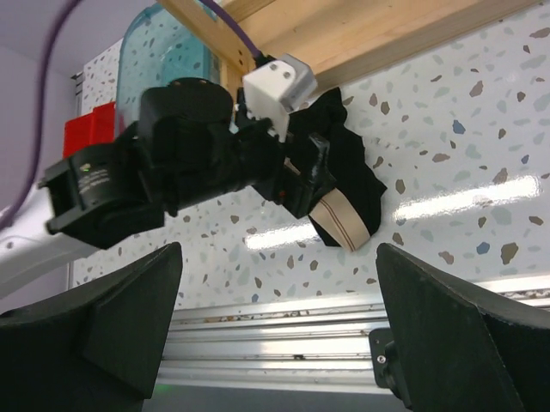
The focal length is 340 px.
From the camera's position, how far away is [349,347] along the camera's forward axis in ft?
1.49

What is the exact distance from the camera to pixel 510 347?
6.2cm

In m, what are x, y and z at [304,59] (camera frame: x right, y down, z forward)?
(0.038, -0.255, 0.565)

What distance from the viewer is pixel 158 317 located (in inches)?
4.79

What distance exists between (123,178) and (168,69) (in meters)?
0.58

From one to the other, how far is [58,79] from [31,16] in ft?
0.68

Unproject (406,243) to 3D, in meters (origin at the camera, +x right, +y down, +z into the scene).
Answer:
(0.163, 0.042, 0.442)

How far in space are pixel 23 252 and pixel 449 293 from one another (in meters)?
0.32

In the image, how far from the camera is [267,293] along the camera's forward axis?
535 millimetres

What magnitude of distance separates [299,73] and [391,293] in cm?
23.6

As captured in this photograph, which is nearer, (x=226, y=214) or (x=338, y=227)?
(x=338, y=227)

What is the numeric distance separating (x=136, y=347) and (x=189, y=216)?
562mm

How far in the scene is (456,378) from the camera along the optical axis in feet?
0.27

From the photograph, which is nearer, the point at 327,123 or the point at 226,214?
the point at 327,123

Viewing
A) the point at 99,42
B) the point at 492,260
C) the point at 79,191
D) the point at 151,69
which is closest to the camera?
the point at 79,191

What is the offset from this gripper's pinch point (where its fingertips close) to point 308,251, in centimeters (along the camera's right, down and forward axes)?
(4.2, 4.2, 36.2)

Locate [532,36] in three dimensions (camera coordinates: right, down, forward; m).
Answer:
(0.305, -0.213, 0.407)

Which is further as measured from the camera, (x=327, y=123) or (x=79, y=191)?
(x=327, y=123)

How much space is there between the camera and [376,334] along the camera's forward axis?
432 mm

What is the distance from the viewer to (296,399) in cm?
47.8

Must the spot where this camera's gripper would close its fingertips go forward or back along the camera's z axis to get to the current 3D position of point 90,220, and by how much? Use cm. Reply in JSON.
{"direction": "forward", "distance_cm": 11.6}

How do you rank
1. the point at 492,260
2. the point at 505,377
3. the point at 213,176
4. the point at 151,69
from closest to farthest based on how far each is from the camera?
1. the point at 505,377
2. the point at 213,176
3. the point at 492,260
4. the point at 151,69

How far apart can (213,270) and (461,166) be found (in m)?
0.42

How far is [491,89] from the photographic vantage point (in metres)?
0.42

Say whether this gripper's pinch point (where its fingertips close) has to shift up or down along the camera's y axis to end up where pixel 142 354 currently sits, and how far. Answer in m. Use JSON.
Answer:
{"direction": "down", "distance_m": 0.028}

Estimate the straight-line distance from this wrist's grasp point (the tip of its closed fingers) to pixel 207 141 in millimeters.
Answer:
158

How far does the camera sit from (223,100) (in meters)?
0.27
